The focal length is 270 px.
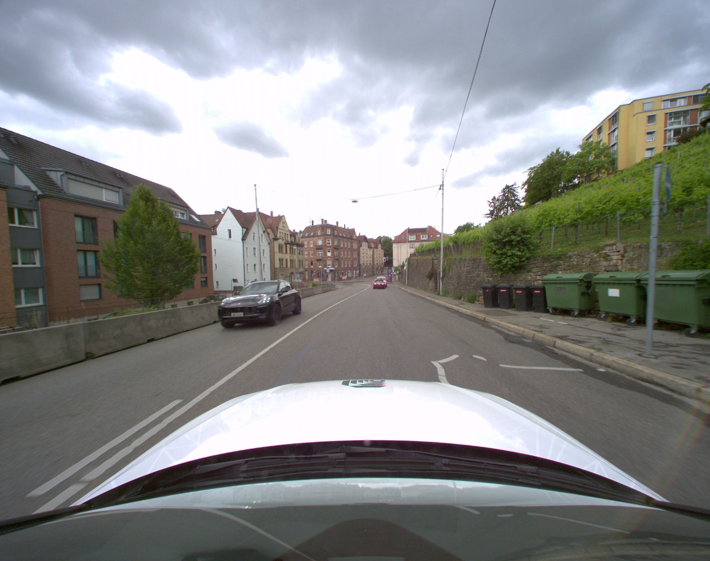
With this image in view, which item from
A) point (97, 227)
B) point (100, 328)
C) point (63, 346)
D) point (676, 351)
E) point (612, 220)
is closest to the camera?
point (676, 351)

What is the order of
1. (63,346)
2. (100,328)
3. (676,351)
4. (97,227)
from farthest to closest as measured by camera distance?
(97,227)
(100,328)
(63,346)
(676,351)

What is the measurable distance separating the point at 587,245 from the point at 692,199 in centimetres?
294

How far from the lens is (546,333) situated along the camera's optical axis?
6.83 metres

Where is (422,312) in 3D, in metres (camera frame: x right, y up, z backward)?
(2.80, -1.50, -11.96)

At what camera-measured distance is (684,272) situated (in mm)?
6085

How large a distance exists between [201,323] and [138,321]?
256 centimetres

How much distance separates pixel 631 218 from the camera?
9.19 m

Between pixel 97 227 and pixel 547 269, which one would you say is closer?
pixel 547 269

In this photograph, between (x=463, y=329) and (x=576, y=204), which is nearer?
(x=463, y=329)

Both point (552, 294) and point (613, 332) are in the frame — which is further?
point (552, 294)

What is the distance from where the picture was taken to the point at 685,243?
6.99 m

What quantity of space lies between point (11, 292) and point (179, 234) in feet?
43.2

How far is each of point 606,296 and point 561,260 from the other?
283 centimetres

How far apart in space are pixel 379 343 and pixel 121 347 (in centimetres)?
642

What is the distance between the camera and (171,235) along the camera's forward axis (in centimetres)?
1373

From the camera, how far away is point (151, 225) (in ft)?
44.8

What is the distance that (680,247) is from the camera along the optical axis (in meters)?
7.04

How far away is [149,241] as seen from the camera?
1292cm

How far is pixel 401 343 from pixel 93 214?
28982 mm

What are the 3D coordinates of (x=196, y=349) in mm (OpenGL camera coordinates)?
(-3875, -1651, -6295)

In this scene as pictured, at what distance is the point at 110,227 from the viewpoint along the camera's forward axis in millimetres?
23488

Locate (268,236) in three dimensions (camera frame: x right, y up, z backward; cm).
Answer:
(-1824, 835, -5307)
